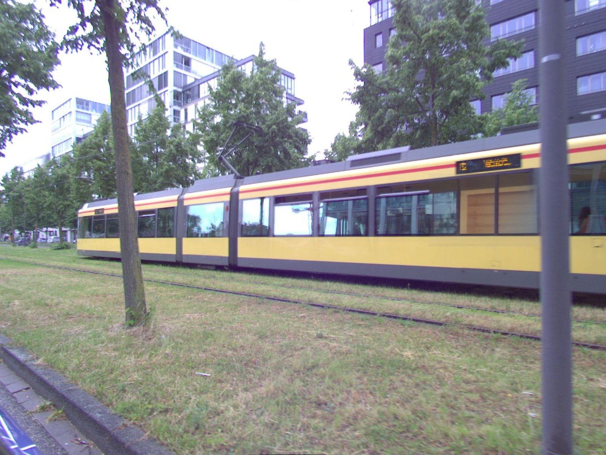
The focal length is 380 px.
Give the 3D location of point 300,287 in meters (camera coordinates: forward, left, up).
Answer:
(9.71, 0.06, -1.49)

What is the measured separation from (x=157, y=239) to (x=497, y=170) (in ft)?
43.9

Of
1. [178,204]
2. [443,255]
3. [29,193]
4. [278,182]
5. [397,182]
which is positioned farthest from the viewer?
[29,193]

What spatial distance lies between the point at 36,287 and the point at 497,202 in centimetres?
1117

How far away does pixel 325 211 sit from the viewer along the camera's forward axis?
1323cm

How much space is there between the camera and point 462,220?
10495 millimetres

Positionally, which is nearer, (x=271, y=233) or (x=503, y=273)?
(x=503, y=273)

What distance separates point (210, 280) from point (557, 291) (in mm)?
8737

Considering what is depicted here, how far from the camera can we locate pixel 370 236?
31.2ft

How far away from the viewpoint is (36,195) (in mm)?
46697

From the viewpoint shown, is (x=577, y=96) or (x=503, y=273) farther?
(x=503, y=273)

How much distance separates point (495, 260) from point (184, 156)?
22.7 m

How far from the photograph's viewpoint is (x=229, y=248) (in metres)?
13.0

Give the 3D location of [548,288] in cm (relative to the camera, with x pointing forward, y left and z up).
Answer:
(699, -449, -109)

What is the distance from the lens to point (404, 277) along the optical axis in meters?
8.85

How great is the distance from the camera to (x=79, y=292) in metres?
9.07

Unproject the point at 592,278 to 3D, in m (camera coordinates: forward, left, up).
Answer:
(6.62, -5.00, -0.86)

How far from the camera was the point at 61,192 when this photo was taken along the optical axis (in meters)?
38.8

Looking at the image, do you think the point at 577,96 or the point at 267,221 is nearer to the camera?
the point at 577,96

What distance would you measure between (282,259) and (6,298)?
6.65m

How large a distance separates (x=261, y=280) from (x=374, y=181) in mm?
4257

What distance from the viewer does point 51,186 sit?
3824 cm

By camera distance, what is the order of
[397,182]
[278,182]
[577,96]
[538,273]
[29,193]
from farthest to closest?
[29,193]
[278,182]
[397,182]
[538,273]
[577,96]
